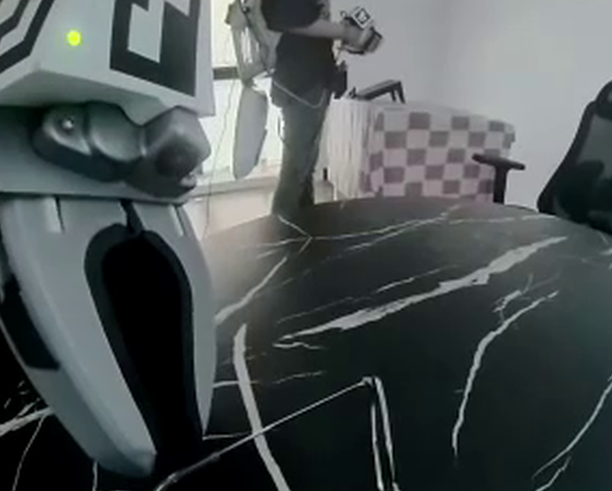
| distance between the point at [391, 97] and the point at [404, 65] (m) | 1.44 |
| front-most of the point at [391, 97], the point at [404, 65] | point at [391, 97] |
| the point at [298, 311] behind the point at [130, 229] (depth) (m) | 0.11 |
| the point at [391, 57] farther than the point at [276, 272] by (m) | 2.37 |
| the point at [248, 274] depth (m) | 0.30 |
